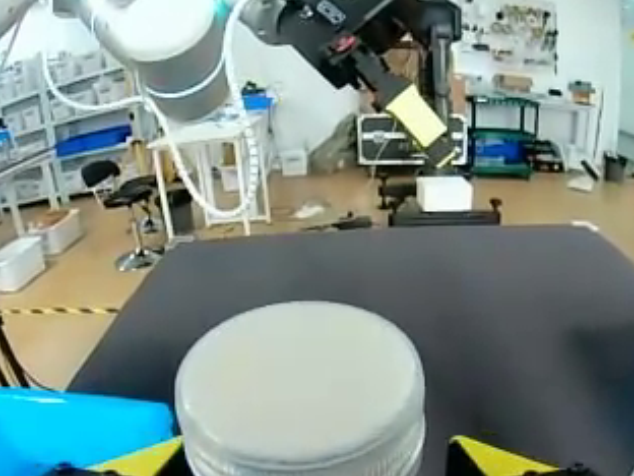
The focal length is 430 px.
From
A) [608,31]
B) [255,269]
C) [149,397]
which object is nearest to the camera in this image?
[149,397]

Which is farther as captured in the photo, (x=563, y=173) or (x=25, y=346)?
(x=563, y=173)

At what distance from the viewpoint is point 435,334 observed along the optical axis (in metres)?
0.389

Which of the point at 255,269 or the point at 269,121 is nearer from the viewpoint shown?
the point at 255,269

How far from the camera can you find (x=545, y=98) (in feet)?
12.508

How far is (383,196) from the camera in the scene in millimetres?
2924

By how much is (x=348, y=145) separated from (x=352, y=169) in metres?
0.247

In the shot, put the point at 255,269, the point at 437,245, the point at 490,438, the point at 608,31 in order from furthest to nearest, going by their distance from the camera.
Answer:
the point at 608,31 > the point at 437,245 > the point at 255,269 > the point at 490,438

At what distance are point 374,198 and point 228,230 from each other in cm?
112.1

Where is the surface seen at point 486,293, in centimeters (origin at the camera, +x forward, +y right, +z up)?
(45.2, 18.9, -6.0)

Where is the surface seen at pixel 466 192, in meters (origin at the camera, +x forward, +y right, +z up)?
(2.402, 0.864, 0.282)

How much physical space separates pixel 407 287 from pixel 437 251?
11.3 centimetres

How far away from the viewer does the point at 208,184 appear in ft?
9.292

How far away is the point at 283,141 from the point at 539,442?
412.5 cm

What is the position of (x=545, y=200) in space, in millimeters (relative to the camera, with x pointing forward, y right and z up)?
(3058, 1790, 342)

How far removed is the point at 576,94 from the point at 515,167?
136.3cm

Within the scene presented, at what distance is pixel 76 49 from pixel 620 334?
15.386 ft

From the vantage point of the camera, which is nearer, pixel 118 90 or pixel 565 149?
pixel 118 90

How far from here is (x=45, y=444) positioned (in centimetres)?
24.0

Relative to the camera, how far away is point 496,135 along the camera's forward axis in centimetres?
375.6

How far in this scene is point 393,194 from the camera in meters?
2.871

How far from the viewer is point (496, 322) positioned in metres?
0.401

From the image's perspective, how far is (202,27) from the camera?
38.5cm
